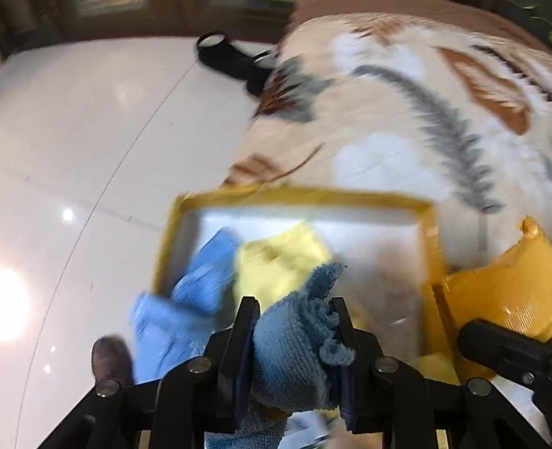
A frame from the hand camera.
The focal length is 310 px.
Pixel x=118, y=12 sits 100.5 cm from the camera.
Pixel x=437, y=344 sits 16.3 cm from the camera.
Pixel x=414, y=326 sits 19.2 cm from the camera.
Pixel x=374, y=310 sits 20.4 cm from the camera.
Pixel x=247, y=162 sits 27.8 cm from the camera.
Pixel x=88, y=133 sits 85.8 cm from the camera.
